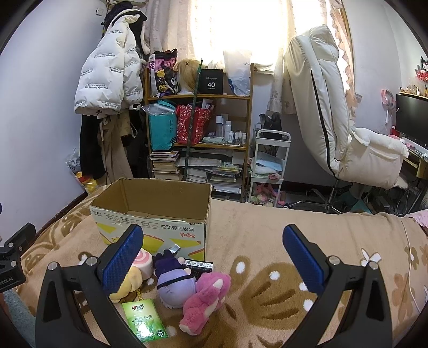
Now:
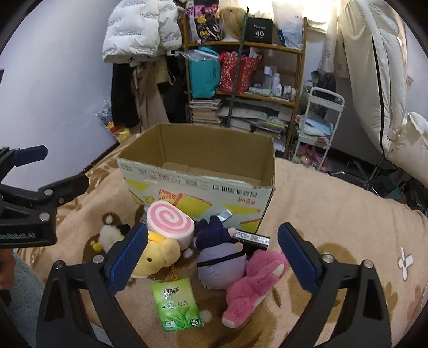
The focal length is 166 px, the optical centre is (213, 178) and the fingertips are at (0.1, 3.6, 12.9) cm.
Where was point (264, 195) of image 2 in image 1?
[199, 229]
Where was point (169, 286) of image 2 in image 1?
[136, 303]
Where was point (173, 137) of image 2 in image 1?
[133, 189]
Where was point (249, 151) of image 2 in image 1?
[194, 197]
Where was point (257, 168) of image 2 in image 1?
[199, 210]
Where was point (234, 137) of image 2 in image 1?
[181, 187]
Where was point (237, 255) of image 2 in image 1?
[187, 277]
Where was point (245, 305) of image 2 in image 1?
[196, 313]
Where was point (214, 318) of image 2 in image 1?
[178, 331]
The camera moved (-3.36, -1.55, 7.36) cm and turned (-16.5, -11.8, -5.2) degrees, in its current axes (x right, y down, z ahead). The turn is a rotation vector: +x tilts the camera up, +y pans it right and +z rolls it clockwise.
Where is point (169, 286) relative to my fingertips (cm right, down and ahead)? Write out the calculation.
Match in image 1: (136, 303)
Lens distortion: too large to triangulate
Estimated depth ≈ 17.5 cm
Right of the camera ≈ -5.6 cm
Down from the camera ≈ 13.9 cm
From the fingertips = (right, down, depth) - fingertips = (-5.6, 13.9, 17.5) - (0.1, 3.6, 12.9) = (-5.7, 10.3, 4.6) cm
Would closing now pinch that exact spot? no
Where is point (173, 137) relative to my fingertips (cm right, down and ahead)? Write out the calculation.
Match in image 1: (133, 189)
Lens distortion: small
With the camera's turn undone = (133, 189) rotated by (16.5, 11.8, 5.2) degrees = (172, 136)
Disparity in x = 172 - 173 = -1 px, too small to triangulate
Estimated depth ≈ 34.7 cm
Right of the camera ≈ -8.7 cm
Down from the camera ≈ -8.9 cm
From the fingertips = (right, down, depth) - fingertips = (-8.7, -8.9, 34.7) - (0.1, 3.6, 12.9) = (-8.8, -12.5, 21.8) cm
Would closing now pinch that exact spot? no
